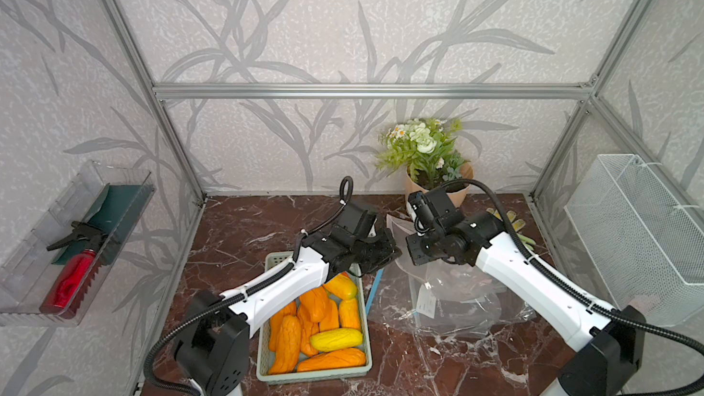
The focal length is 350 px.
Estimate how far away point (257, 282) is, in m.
0.525
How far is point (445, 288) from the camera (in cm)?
91.3
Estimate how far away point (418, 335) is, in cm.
91.2
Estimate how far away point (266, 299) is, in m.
0.508
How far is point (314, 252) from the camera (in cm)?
60.2
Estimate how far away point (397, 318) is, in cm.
93.7
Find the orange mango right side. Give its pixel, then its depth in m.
(349, 308), 0.907 m
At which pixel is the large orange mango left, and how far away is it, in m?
(288, 344), 0.809 m
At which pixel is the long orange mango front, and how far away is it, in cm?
(337, 358), 82.0 cm
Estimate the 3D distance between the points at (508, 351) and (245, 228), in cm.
83.8
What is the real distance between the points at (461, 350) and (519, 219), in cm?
50.2
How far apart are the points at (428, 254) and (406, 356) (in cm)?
31.7
